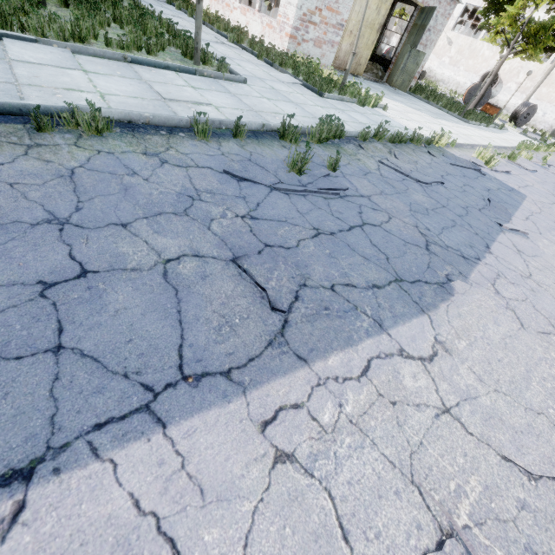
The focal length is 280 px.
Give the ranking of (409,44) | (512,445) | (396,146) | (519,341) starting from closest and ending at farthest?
(512,445) → (519,341) → (396,146) → (409,44)

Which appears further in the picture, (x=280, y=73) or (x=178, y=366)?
(x=280, y=73)

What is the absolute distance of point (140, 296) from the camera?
2.08 meters

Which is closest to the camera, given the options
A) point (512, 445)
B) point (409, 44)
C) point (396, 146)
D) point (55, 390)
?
point (55, 390)

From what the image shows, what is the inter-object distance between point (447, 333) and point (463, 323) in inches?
12.7

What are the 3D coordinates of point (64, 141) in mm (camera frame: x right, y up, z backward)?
(-2453, 1564, -3197)

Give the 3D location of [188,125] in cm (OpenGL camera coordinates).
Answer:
(-142, 242, -442)

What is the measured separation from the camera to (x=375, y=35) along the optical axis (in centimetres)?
1586

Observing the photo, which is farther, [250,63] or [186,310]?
[250,63]

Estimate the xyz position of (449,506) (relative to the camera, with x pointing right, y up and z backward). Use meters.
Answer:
(1.03, -1.37, -1.66)

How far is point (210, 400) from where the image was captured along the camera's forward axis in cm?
171

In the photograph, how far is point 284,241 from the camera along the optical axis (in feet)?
10.1

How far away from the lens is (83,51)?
541 cm

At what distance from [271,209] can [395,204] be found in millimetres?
2467

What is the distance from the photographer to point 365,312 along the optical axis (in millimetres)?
2660

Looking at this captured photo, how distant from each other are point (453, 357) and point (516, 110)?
1443 inches

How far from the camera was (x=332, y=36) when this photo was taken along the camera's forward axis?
47.5 feet

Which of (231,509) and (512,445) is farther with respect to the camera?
(512,445)

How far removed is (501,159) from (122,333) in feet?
47.8

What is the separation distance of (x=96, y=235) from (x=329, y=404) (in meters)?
2.31

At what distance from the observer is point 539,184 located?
9.86 metres

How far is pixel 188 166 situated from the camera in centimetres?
363

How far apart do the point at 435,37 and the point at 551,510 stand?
2598cm
